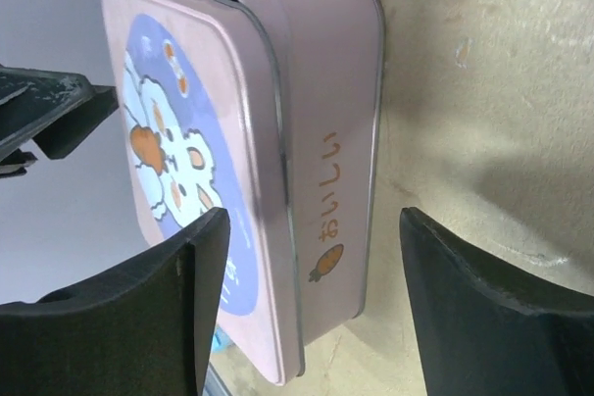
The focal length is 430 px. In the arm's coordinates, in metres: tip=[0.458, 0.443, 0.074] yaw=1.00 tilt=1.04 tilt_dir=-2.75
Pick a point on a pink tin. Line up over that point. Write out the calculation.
Pink tin: at (245, 49)
Spot straight below the gripper: (414, 181)
Gap right in the picture ~ -0.023 m
Gap up in the picture ~ 0.055 m
Picture right, in the arm's axes = (cos(yaw), sin(yaw)) = (cos(1.00), sin(1.00)) = (0.540, 0.841)
Picture up, in the arm's axes = (-sin(yaw), cos(yaw)) = (-0.841, 0.540)
Move = gap right * picture right + gap up * picture up = -0.023 * (0.540, 0.841) + 0.055 * (-0.841, 0.540) = (-0.059, 0.010) m
New position = tip + move = (0.458, 0.443) + (-0.059, 0.010) = (0.399, 0.453) m
Length of the move = sqrt((-0.059)**2 + 0.010**2) = 0.060 m
Already lined up (within 0.02 m)? 0.060 >= 0.02, so no
